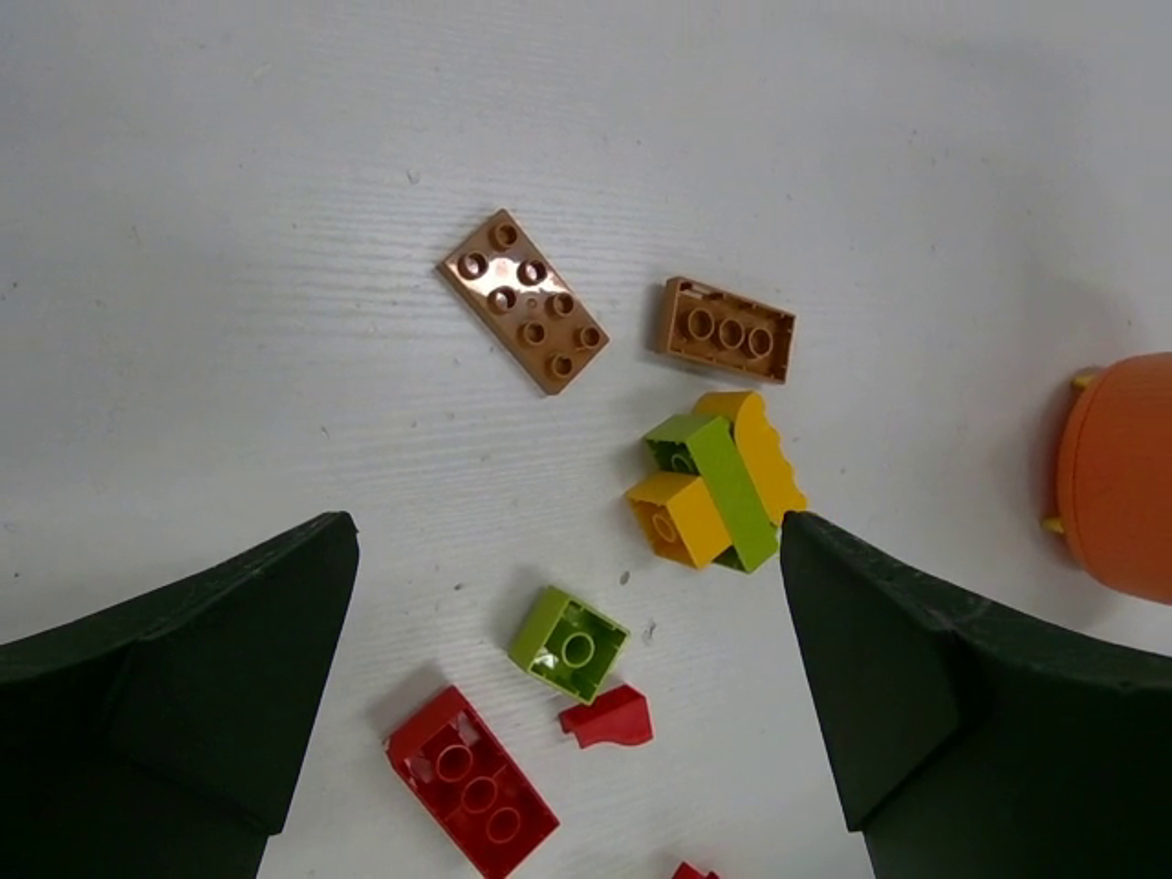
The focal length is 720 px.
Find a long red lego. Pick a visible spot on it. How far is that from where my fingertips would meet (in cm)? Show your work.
Where the fingertips would meet: pixel (563, 528), depth ≈ 14.9 cm
Long red lego: pixel (449, 759), depth ≈ 24.8 cm
Ahead = object depth - fingertip depth = 24.8 - 14.9 = 9.9 cm
Right of the fingertips ≈ -4.3 cm
Down from the fingertips ≈ 9.1 cm
Distance = √(ahead² + right² + down²) = √(9.9² + (-4.3)² + 9.1²) = 14.1 cm
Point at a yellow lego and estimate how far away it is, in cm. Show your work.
Location: (672, 504)
Edge pixels: (657, 473), (703, 566)
Size in pixels = √((703 - 657)² + (566 - 473)²) = 104 px
Actual size ≈ 4.2 cm
Depth = focal length · actual size / size in pixels = 720 · 4.2 / 104 = 29.1 cm
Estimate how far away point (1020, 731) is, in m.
0.067
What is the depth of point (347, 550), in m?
0.149
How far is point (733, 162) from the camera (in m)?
0.312
